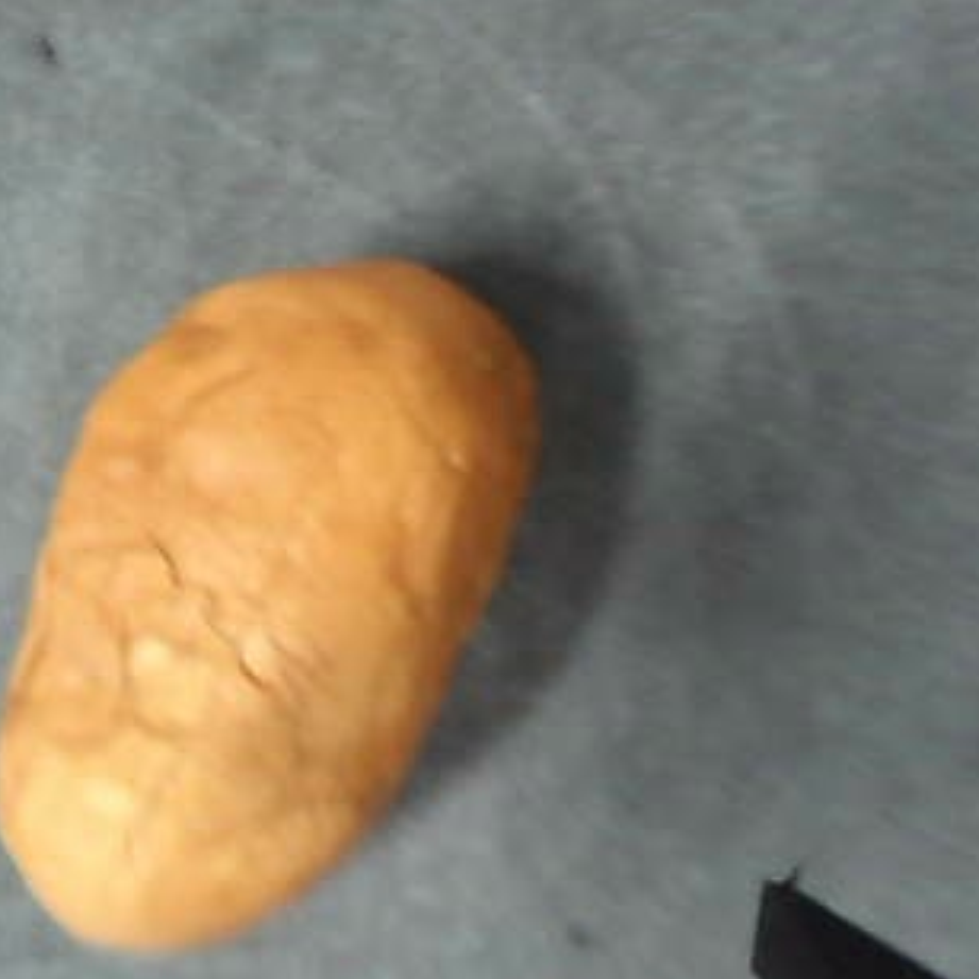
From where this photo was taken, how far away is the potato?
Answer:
15.7 centimeters
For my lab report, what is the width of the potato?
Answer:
5.0 centimeters
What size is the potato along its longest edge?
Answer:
8.5 centimeters
